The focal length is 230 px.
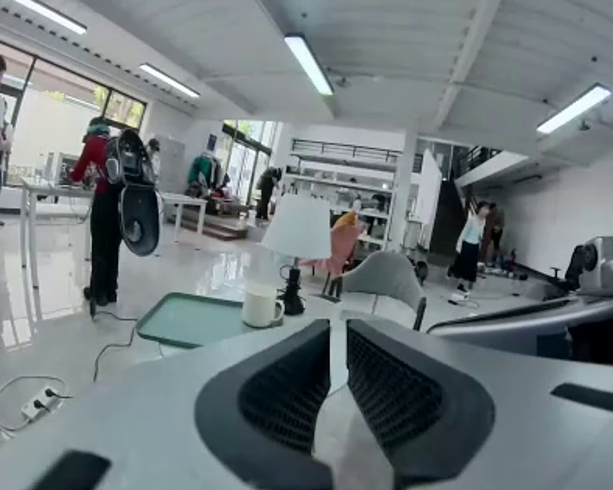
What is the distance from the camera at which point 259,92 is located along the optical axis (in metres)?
3.788

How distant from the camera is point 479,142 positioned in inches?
126.90

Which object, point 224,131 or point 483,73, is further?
point 224,131

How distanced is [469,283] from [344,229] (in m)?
2.788

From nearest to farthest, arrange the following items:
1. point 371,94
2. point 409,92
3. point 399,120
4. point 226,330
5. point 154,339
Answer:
point 154,339 → point 226,330 → point 409,92 → point 371,94 → point 399,120

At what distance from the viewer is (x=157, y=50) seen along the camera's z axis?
90.27 inches

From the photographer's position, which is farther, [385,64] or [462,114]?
[462,114]

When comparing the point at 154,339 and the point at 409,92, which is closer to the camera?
the point at 154,339

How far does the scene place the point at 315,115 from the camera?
420.1 cm

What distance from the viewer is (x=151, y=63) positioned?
2912 mm

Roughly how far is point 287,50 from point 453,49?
201.1 centimetres

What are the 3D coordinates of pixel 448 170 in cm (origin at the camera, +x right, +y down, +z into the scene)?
(390.9, -198.2, 552.3)

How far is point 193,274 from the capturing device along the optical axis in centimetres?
266.2

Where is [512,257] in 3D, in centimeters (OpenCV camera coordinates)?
(528.7, 52.0, 481.6)

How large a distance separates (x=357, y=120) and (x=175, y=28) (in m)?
3.287

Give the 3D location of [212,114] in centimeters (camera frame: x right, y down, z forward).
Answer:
(-224.8, -292.1, 477.3)

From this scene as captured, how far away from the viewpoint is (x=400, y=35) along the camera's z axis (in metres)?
1.682

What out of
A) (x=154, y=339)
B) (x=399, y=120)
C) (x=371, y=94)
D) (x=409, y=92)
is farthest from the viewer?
(x=399, y=120)

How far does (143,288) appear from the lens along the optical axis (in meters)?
2.049

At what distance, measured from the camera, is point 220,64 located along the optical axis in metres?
2.940

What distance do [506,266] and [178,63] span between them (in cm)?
772.0

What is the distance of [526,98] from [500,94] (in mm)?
406

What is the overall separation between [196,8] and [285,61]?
52.99 inches
